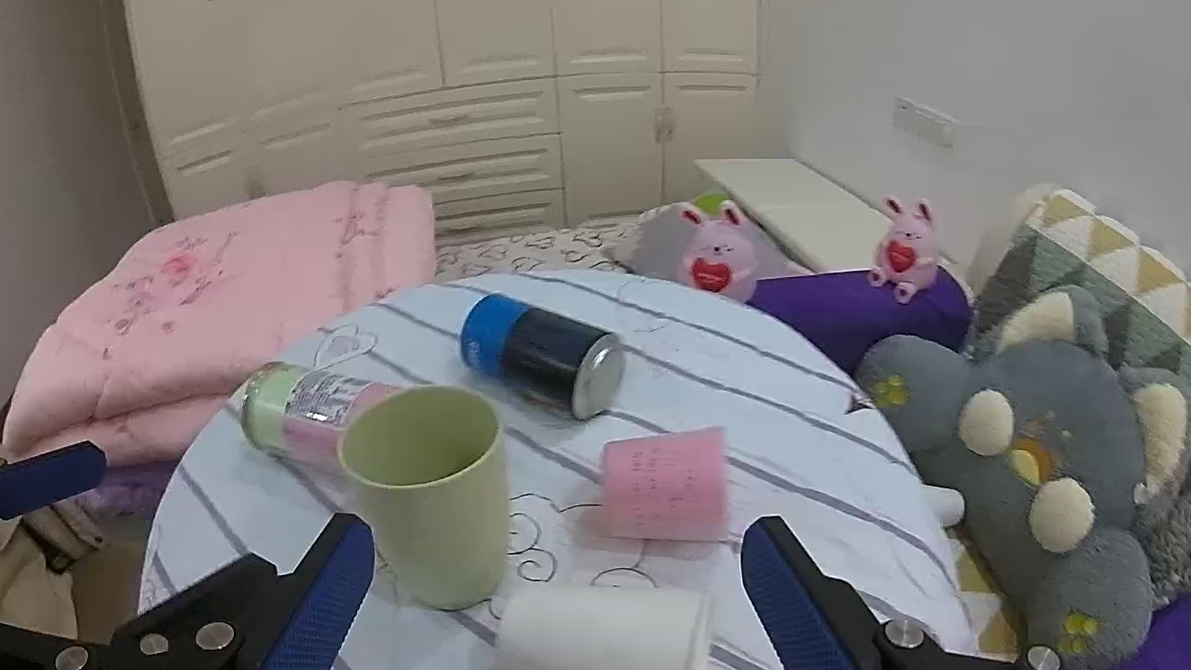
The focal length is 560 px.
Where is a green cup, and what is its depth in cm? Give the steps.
Location: (421, 458)
Edges: (402, 391), (476, 602)
Size in pixels = sqrt((476 - 402)**2 + (602 - 391)**2) = 224 px
Physical size ~ 11.7 cm
Depth = focal length * physical size / size in pixels = 560 * 11.7 / 224 = 29.2 cm
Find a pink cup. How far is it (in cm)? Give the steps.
Location: (666, 486)
Edges: (604, 486), (726, 484)
Size in pixels = sqrt((726 - 604)**2 + (486 - 484)**2) = 122 px
Physical size ~ 6.4 cm
Depth = focal length * physical size / size in pixels = 560 * 6.4 / 122 = 29.4 cm
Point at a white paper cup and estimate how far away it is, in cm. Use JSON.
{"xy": [626, 656], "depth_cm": 19.5}
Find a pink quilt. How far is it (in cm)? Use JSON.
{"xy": [211, 295], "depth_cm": 96.1}
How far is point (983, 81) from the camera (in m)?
0.80
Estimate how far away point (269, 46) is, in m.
1.51
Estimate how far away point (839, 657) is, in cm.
6.6
